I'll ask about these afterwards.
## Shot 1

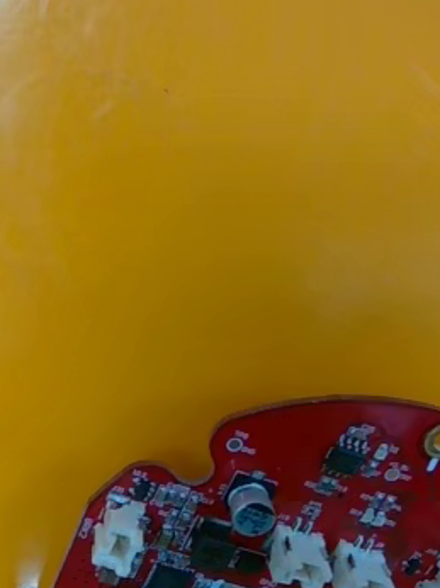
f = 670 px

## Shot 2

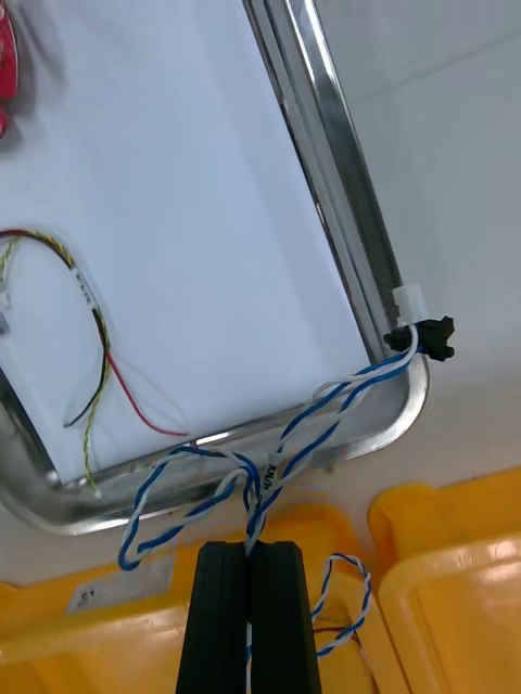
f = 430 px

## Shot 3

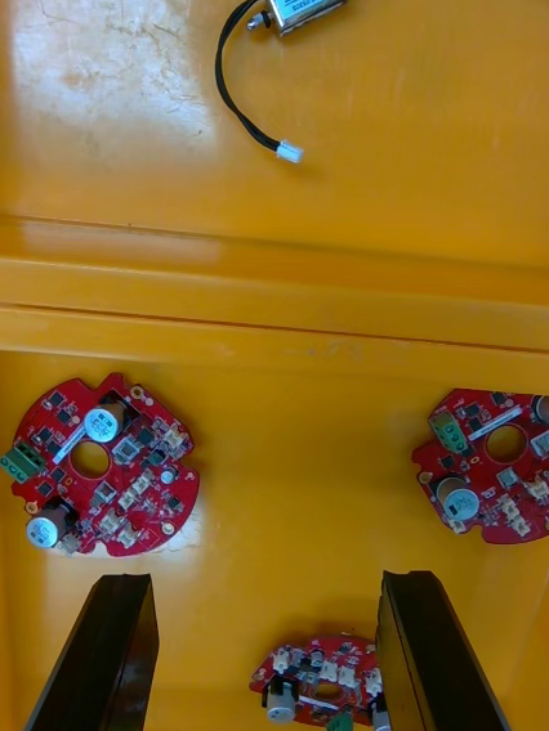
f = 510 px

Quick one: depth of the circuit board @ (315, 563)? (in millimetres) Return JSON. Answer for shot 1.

{"result_mm": 97}

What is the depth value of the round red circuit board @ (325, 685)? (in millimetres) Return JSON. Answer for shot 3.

{"result_mm": 298}

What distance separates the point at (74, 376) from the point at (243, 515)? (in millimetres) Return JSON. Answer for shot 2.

{"result_mm": 141}

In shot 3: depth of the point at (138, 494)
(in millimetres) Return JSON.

{"result_mm": 242}

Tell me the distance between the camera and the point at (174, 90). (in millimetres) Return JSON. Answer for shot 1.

{"result_mm": 98}

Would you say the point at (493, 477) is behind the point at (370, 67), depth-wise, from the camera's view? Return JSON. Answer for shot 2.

{"result": true}

